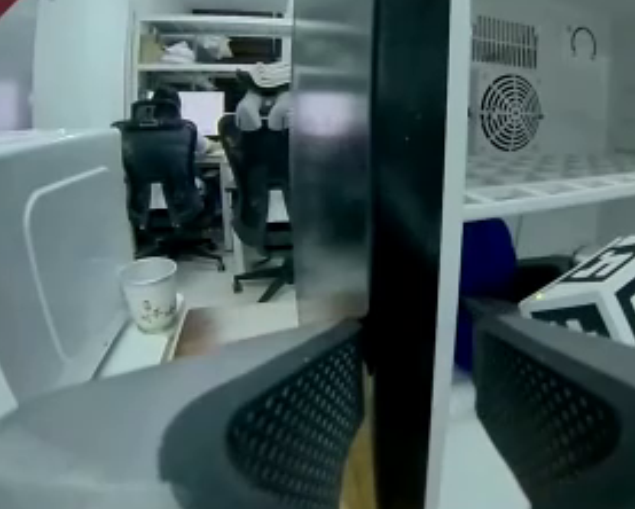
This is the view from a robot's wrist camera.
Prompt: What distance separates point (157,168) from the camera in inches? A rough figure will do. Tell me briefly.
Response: 79 in or so.

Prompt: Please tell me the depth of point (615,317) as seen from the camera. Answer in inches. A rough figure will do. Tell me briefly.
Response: Around 5 in.

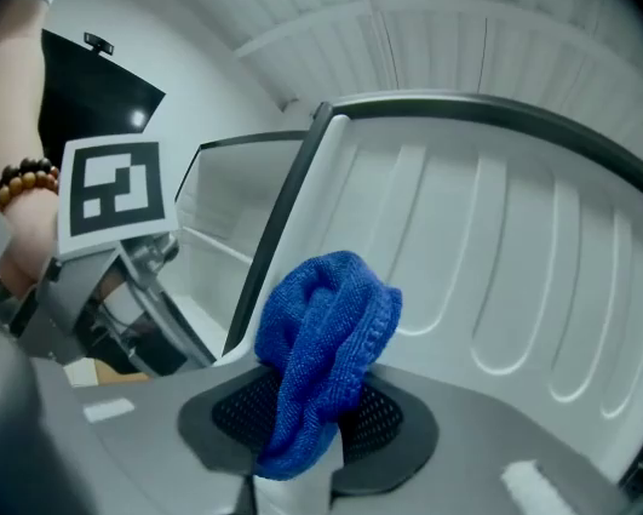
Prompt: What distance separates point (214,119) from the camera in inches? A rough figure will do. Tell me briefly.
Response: 55 in or so.

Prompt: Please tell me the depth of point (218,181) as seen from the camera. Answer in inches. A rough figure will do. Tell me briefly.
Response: Around 18 in.

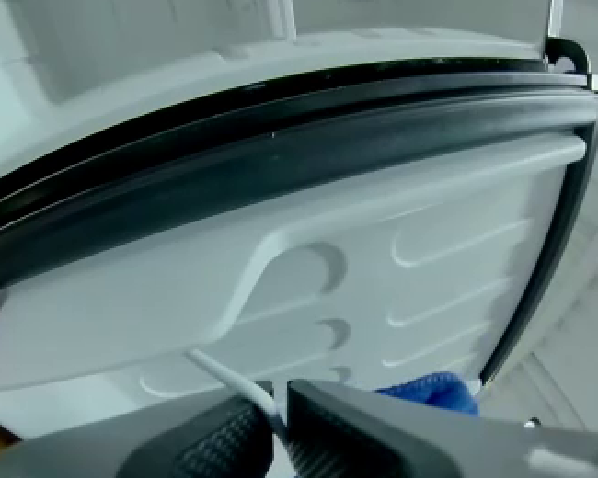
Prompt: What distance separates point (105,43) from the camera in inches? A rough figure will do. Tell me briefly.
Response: 9 in or so.

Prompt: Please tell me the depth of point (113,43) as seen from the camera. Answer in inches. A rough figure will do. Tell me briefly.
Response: Around 9 in.

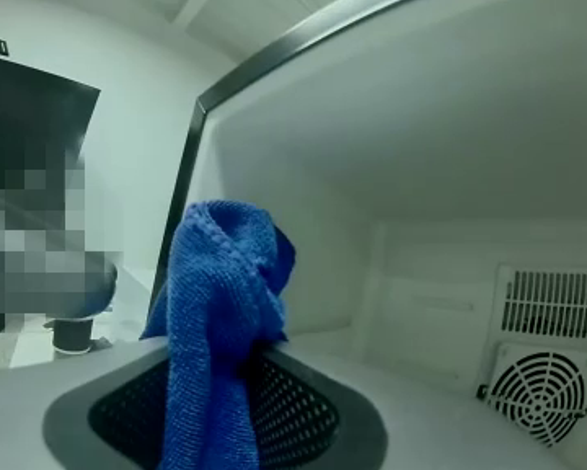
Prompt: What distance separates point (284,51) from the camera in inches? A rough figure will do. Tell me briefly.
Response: 3 in or so.

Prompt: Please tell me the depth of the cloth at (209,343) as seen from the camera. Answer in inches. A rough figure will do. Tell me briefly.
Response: Around 3 in.

